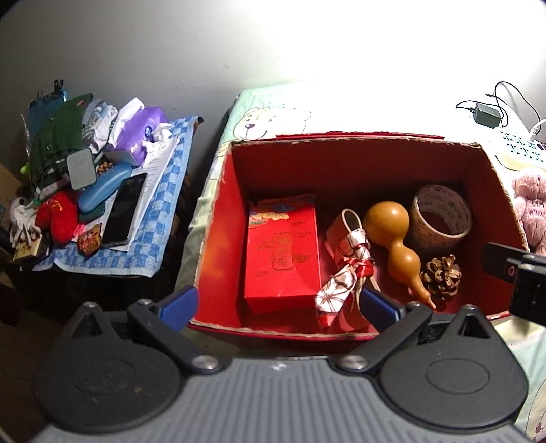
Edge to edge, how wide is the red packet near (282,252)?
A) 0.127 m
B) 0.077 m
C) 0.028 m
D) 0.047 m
B
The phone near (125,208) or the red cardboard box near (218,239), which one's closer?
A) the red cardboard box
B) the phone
A
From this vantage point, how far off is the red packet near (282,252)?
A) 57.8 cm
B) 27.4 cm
B
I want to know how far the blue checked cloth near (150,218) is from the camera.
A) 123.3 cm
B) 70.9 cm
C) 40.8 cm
C
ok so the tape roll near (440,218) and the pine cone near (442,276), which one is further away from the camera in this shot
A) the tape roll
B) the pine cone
A
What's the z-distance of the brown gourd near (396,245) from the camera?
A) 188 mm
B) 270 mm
B
